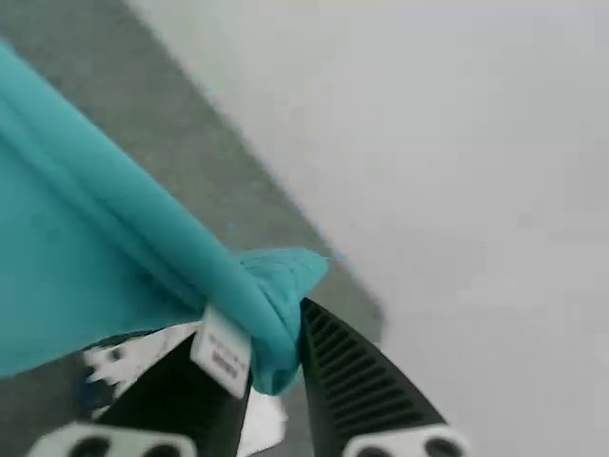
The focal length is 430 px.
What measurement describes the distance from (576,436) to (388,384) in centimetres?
55.2

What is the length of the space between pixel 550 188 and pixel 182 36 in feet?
1.449

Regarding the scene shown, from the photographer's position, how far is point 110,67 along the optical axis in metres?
0.433

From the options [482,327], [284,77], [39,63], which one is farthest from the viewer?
[482,327]

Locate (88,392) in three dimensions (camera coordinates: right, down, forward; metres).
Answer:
(-0.169, 0.123, 0.323)

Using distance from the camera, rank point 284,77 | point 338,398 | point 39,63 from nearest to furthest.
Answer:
point 338,398 < point 39,63 < point 284,77

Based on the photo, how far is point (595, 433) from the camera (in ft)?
1.631

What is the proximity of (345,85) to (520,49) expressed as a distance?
168mm

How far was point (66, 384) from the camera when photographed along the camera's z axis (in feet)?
1.088

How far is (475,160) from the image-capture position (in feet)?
1.575

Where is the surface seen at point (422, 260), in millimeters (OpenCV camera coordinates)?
(157, 45, 614)

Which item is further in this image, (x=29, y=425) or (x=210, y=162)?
(x=210, y=162)

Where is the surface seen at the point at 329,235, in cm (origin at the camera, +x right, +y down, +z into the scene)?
(2.4, 0.9, 63.3)

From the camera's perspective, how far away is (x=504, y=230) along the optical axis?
53.7 cm

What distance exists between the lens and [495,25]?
0.383 m

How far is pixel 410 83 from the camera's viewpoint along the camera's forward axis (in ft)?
1.438

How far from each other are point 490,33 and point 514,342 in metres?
0.401

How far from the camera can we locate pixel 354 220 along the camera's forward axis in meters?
0.598

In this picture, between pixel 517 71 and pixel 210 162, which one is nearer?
pixel 517 71

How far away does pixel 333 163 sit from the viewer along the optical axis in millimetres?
538

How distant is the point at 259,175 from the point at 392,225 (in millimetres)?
192

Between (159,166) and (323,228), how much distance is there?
0.848ft

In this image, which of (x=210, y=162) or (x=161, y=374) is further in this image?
(x=210, y=162)
